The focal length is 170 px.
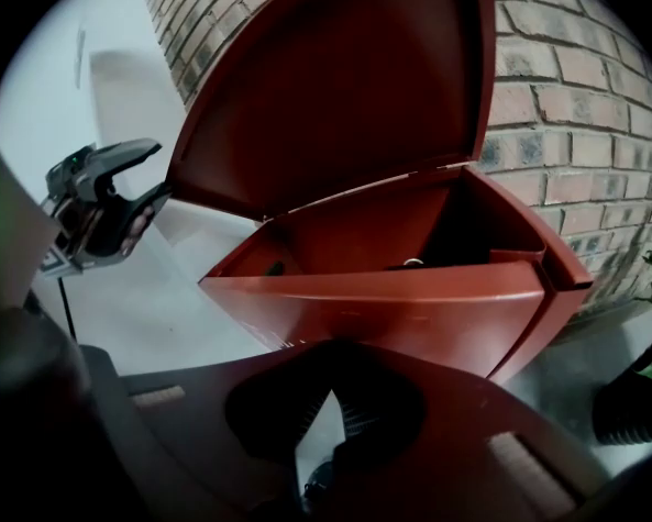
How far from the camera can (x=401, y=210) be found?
0.20 metres

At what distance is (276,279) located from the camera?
11.5 centimetres

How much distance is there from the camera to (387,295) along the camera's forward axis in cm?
6.9

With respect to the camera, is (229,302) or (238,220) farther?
(238,220)

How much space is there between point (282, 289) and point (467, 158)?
22.4 centimetres

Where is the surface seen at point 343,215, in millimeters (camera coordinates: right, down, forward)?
(27, -70, 248)

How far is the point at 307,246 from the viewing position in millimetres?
326

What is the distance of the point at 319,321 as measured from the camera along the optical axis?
0.10m

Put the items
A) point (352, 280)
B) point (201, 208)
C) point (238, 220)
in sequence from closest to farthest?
point (352, 280) → point (201, 208) → point (238, 220)

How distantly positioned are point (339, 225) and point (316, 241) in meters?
0.06

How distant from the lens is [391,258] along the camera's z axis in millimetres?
260

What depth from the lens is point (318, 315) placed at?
101mm

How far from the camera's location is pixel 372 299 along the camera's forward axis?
2.90 inches

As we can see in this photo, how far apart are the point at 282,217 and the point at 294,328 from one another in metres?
0.22

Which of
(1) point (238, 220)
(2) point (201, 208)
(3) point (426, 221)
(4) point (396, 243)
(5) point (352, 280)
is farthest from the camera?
(1) point (238, 220)

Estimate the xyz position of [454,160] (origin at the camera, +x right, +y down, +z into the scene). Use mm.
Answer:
(140, -110, 135)

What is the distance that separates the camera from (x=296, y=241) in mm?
330

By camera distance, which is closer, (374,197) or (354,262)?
(374,197)

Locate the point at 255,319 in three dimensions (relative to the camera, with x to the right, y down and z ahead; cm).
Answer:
(-7.1, 5.9, 15.6)

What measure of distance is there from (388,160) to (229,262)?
0.28m

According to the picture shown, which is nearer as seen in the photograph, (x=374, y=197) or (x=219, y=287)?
(x=219, y=287)

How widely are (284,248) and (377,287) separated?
29.6 cm

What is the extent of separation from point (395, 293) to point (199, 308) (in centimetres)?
39.4
